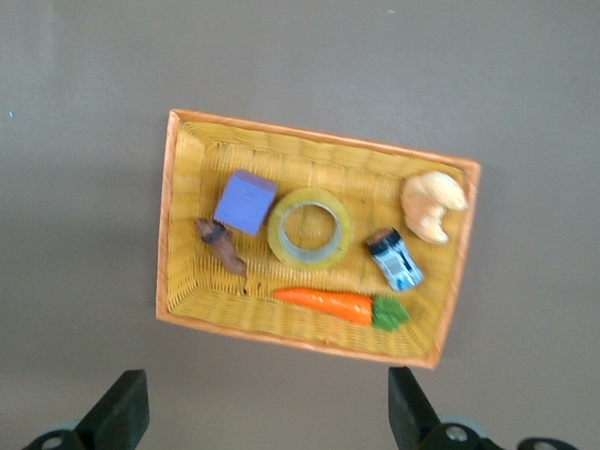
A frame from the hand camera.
<question>Which one is more in the foreground, the spot at pixel [213, 396] or the spot at pixel [341, 226]?</question>
<answer>The spot at pixel [341, 226]</answer>
<question>how far between the spot at pixel [288, 158] and the spot at pixel [367, 17]
Measure in m. No need to be exact.</question>
<answer>0.21 m</answer>
<question>What distance is the tray at [320, 135] from the camera at in m? No need to be exact.</question>
<answer>0.50 m</answer>
<question>Report the depth value at the spot at pixel [260, 105]. Measure in m. No need to be exact.</question>
<answer>0.56 m</answer>
<question>How far off is the spot at pixel [288, 158] from whoever took this picture in m? No need to be exact.</question>
<answer>0.56 m</answer>
<question>what is distance of the spot at pixel [543, 88] to the camera
Measure in m. No need to be exact.</question>
<answer>0.54 m</answer>
